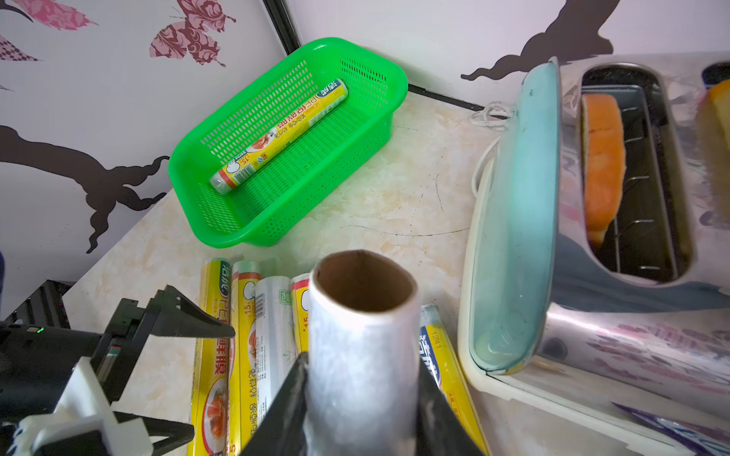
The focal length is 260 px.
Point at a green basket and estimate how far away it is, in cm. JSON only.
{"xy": [272, 187], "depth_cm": 47.1}
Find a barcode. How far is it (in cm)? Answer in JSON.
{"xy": [247, 171], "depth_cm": 47.3}
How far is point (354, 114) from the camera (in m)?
0.501
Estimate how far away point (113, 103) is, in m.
0.482
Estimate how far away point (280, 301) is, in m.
0.329
